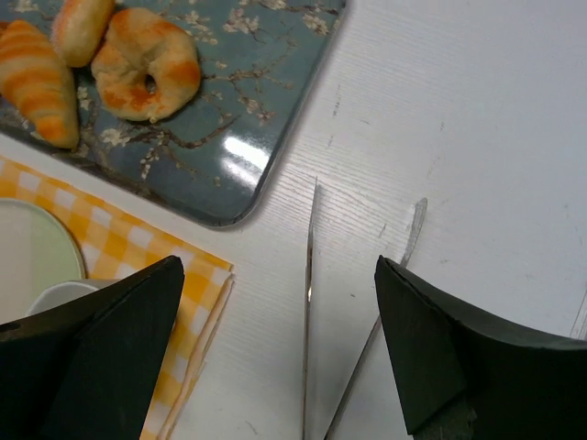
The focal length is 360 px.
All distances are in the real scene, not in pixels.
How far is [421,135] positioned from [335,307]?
0.189 meters

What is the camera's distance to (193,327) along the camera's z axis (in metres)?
0.350

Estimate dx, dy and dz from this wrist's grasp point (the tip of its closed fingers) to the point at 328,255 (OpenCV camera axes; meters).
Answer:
(0.041, 0.013, 0.204)

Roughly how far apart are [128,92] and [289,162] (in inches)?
7.09

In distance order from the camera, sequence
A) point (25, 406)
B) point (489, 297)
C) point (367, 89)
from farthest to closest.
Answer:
point (367, 89) → point (489, 297) → point (25, 406)

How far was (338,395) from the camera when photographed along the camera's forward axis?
1.116 feet

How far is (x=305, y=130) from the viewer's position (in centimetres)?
36.8

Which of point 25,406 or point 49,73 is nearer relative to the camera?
point 25,406

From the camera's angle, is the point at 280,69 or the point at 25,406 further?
the point at 280,69

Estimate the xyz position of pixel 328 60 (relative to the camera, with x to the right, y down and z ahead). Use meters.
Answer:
(0.036, -0.172, 0.371)

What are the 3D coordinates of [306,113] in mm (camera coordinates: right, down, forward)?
(13, -116, 370)

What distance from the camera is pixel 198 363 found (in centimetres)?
35.4

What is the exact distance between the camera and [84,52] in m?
0.346

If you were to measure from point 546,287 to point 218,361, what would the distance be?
1.045 ft

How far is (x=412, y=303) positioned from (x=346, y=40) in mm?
343

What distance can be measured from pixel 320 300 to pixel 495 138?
0.756 ft

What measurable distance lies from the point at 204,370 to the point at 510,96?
405mm

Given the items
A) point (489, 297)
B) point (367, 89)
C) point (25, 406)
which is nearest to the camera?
point (25, 406)

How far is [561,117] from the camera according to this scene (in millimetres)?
338

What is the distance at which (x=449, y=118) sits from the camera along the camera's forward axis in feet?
1.152

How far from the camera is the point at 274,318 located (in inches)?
13.96

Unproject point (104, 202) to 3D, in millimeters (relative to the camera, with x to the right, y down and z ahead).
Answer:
(-206, -25, 388)

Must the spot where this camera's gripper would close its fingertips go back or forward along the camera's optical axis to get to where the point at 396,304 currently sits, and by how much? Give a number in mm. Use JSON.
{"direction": "back", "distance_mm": 28}

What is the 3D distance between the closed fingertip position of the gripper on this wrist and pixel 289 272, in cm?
21.0

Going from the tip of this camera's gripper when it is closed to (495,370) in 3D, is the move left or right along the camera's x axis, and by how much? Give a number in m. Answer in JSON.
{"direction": "right", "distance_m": 0.042}

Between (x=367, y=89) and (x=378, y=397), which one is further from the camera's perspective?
(x=367, y=89)

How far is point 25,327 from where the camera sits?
2.97 inches
